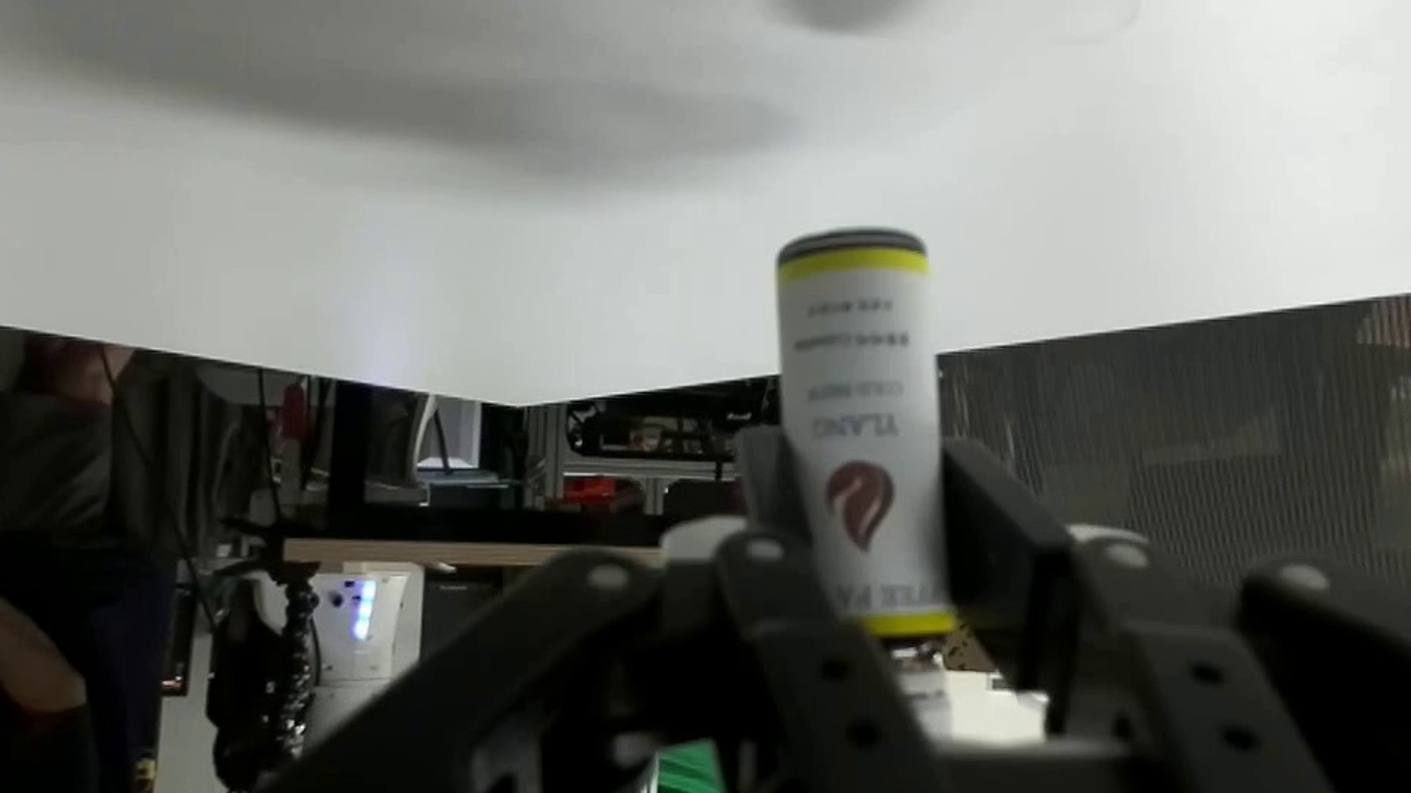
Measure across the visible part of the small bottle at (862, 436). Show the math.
True span ≈ 2.2 cm
Edges: (788, 443), (940, 430)
Span in the image = √((940 − 788)² + (443 − 430)²) = 153 px
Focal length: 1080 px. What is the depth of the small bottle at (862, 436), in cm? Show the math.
Distance from the camera = focal length × true span / span in the image = 1080 × 2.2 / 153 = 15.5 cm
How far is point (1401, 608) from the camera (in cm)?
11.7
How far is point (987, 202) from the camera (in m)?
0.224
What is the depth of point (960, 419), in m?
0.490
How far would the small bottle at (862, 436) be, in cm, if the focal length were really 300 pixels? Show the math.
Distance from the camera = focal length × true span / span in the image = 300 × 2.2 / 153 = 4.3 cm
